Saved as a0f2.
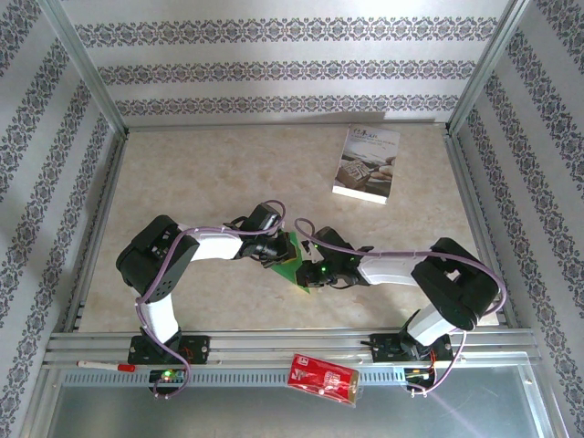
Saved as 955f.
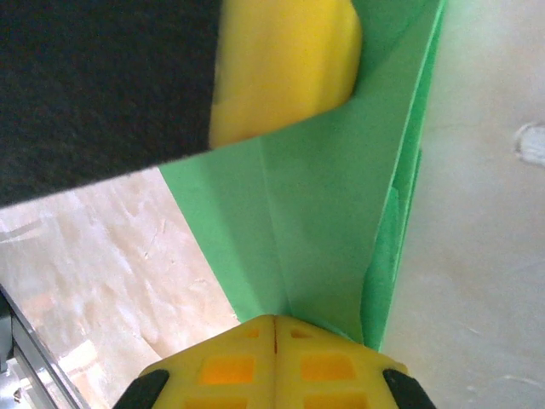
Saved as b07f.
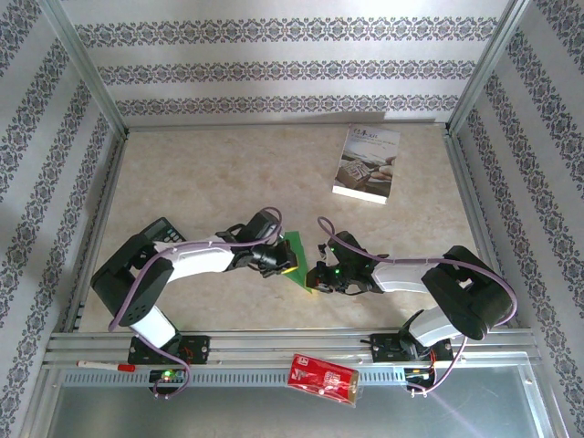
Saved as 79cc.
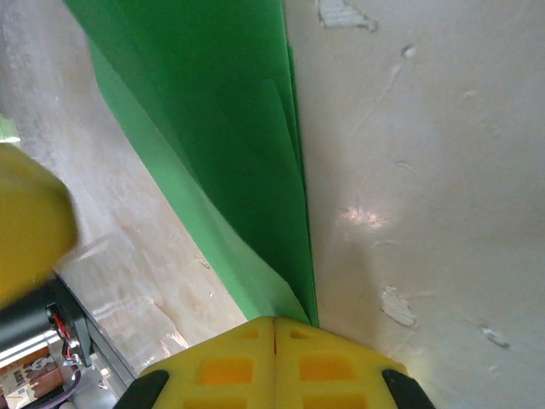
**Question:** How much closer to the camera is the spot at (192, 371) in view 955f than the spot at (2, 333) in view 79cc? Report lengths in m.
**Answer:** 0.264

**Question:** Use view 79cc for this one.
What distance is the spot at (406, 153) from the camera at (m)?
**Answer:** 0.055

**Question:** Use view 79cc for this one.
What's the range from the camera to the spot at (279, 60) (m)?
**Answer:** 0.066

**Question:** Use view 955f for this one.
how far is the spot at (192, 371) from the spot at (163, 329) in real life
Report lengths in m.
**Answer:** 0.076

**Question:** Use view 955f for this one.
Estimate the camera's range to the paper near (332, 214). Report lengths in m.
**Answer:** 0.077

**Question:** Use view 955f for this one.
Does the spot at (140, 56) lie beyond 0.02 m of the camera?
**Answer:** yes

